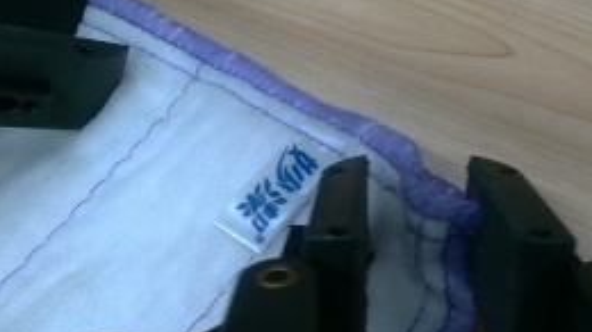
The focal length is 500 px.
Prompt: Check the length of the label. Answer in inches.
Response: 1.0 in

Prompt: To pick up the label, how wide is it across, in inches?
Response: 0.4 in

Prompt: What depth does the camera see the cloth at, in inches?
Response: 4.0 in

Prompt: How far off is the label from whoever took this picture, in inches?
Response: 3.9 in

